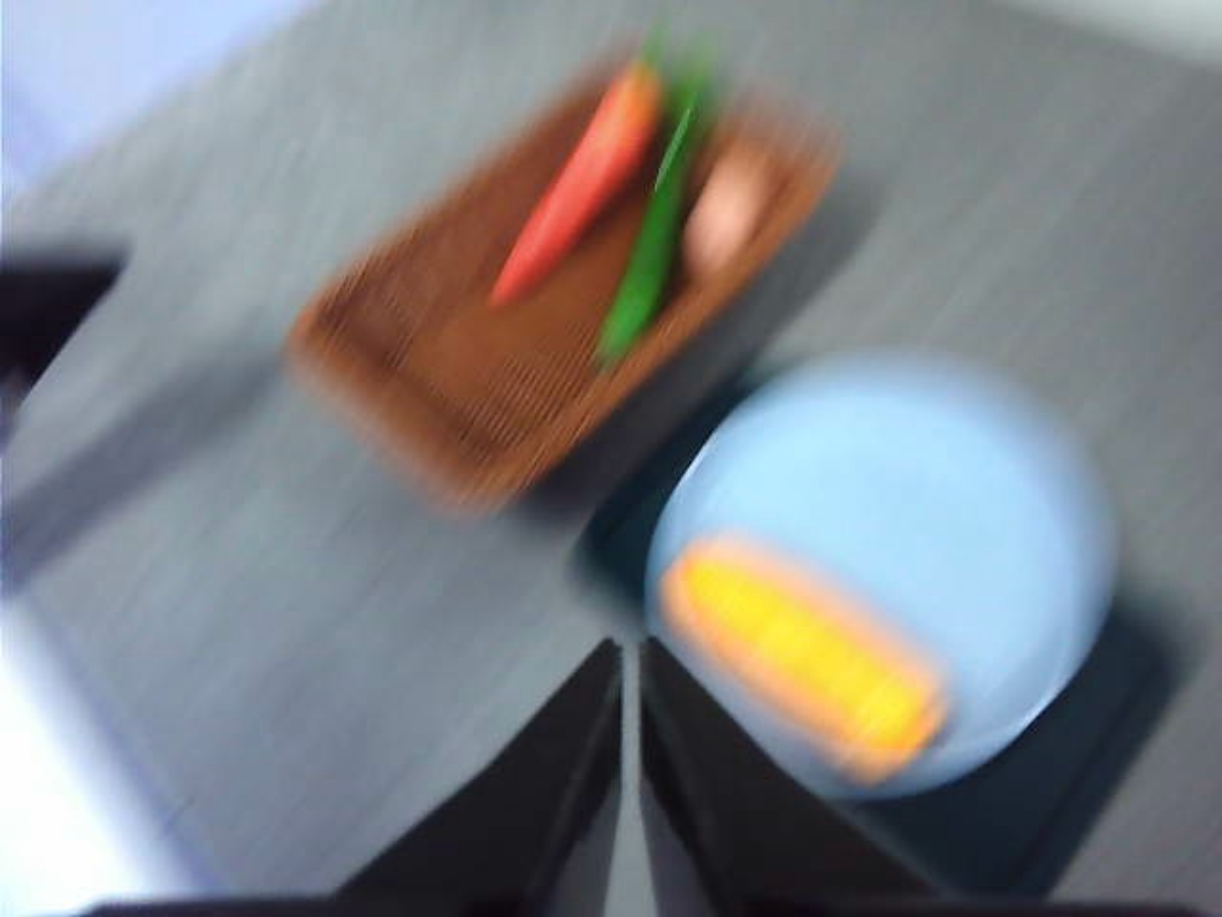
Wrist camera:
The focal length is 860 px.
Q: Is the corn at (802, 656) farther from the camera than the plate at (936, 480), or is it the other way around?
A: plate
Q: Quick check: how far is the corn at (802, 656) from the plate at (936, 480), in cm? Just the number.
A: 14.3
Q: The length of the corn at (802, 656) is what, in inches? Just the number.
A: 5.5
